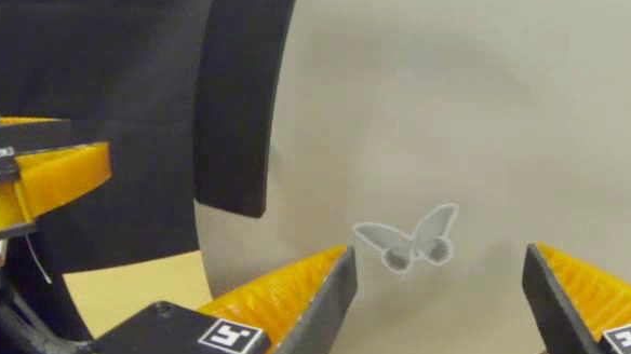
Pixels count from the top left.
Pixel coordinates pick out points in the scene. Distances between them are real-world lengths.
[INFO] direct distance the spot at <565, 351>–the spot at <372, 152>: 12.3cm
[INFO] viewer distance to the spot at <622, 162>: 12.9cm
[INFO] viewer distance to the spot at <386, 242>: 17.4cm
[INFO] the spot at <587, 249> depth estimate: 15.1cm
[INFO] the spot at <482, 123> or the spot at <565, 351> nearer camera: the spot at <565, 351>
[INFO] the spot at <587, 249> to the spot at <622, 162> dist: 6.4cm
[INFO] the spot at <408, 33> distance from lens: 13.5cm
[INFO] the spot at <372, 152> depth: 15.8cm
